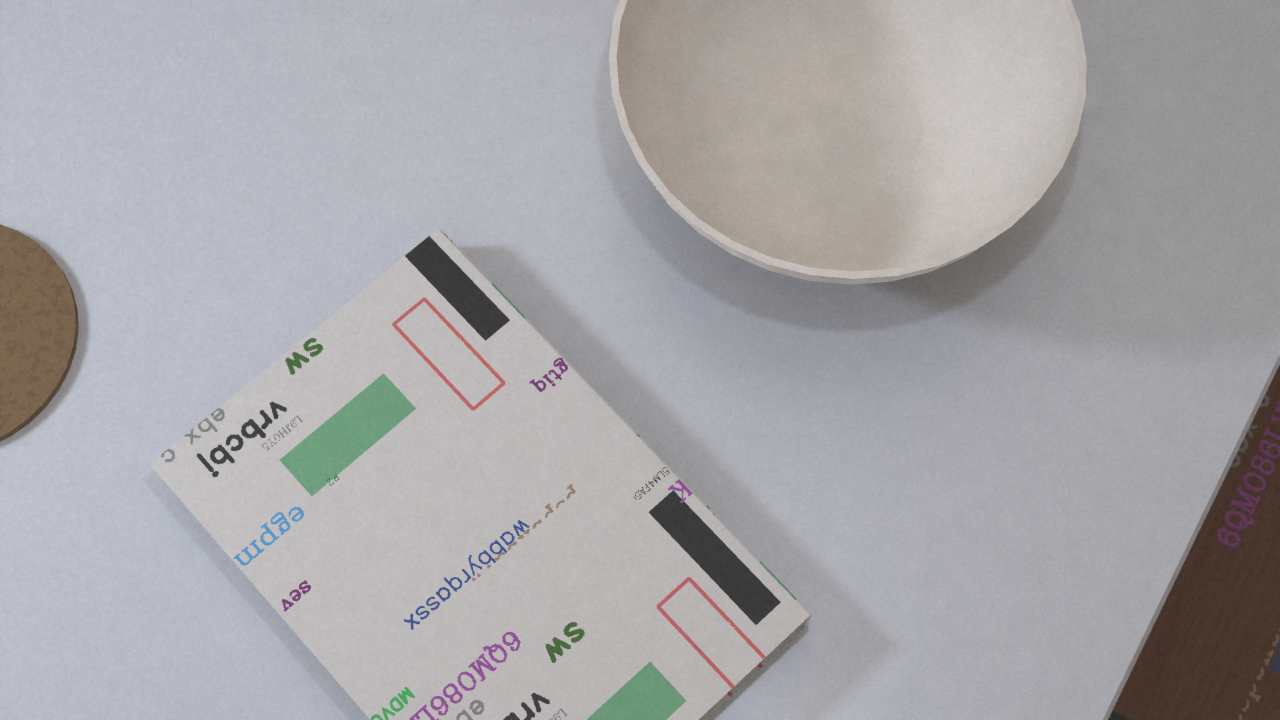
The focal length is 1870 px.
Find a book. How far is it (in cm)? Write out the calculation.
Pixel: (474, 519)
Edge pixels: (335, 678), (617, 414)
Span in the image = √((617 - 335)² + (678 - 414)²) = 386 px
Actual span ≈ 14.6 cm
Depth = focal length · actual span / span in the image = 1870 · 14.6 / 386 = 70.7 cm
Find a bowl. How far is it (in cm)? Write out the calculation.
Pixel: (849, 123)
Edge pixels: (628, 142), (1073, 142)
Span in the image = 1073 - 628 = 445 px
Actual span ≈ 17.0 cm
Depth = focal length · actual span / span in the image = 1870 · 17.0 / 445 = 71.4 cm
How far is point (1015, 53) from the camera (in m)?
0.763
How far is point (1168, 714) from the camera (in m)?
1.514
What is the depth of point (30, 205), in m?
0.776
